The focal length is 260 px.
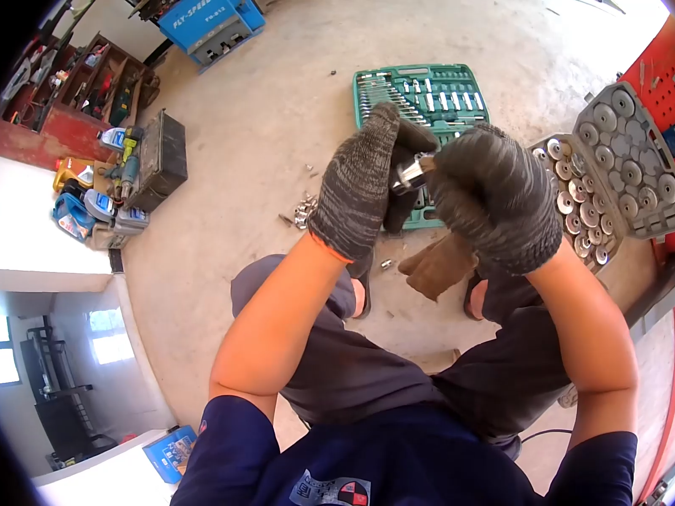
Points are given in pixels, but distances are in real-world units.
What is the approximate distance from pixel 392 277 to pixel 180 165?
1067 millimetres

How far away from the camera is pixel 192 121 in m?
1.08

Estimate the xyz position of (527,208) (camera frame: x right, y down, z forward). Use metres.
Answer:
(0.116, -0.029, 0.127)

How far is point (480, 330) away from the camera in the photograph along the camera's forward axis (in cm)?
68.5

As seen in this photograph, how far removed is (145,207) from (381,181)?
1367 mm

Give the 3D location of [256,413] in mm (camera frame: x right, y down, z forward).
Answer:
(-96, 179, 241)

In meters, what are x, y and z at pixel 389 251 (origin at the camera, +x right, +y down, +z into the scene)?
(0.155, -0.003, 0.767)

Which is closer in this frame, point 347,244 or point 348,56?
point 347,244

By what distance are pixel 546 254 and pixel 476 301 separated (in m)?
0.53

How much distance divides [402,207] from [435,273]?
20.6 cm

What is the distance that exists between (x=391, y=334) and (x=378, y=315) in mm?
71

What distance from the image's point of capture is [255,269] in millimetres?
363

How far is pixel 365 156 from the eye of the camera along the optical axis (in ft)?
0.58

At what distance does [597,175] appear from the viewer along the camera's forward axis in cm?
53.4

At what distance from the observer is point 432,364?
2.303 feet

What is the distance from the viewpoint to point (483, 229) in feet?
0.52

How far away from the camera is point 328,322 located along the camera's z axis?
1.284 ft

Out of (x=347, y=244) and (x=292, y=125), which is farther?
(x=292, y=125)

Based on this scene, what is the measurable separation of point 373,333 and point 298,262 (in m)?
0.61

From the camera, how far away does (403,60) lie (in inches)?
32.67
